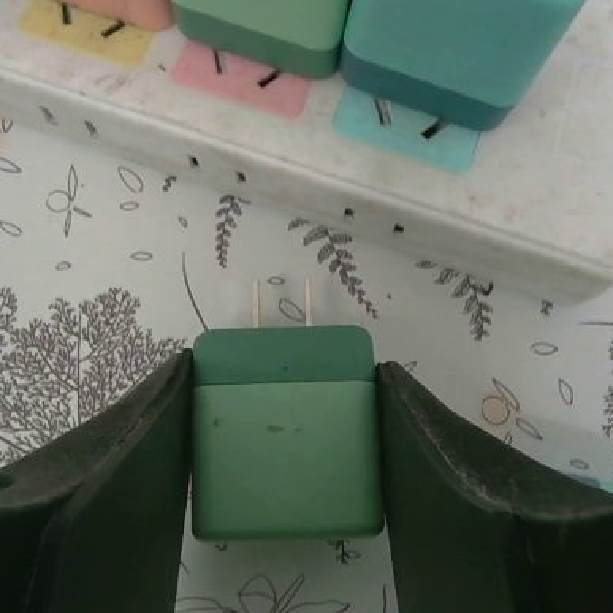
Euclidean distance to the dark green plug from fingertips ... 2 cm
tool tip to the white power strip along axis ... 3 cm
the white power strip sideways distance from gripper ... right: 6 cm
